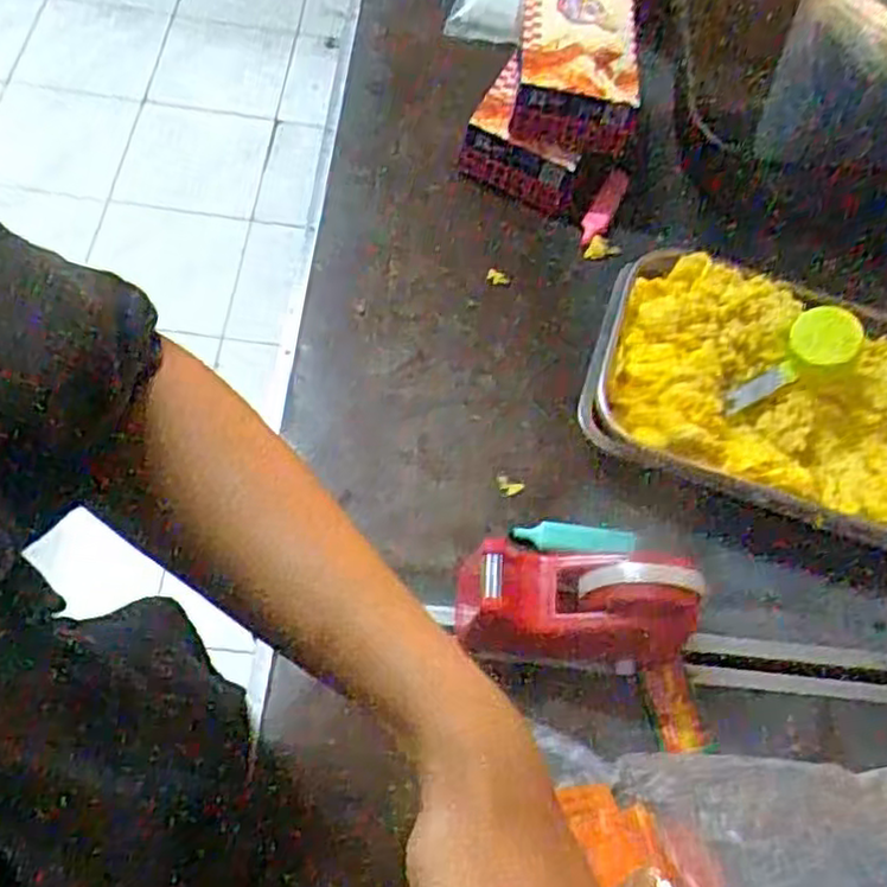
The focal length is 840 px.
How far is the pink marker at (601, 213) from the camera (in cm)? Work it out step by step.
Edges: (621, 169), (583, 249)
Physical span parallel to the image plane: about 8.5 cm
Apparent span = sqrt((621 - 583)^2 + (249 - 169)^2) = 89 px
Depth = focal length * physical span / apparent span = 840 * 8.5 / 89 = 80.2 cm
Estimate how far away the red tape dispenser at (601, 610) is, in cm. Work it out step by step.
Edges: (455, 594), (698, 618)
Physical span parallel to the image plane: about 17.0 cm
Apparent span = sqrt((698 - 455)^2 + (618 - 594)^2) = 244 px
Depth = focal length * physical span / apparent span = 840 * 17.0 / 244 = 58.5 cm
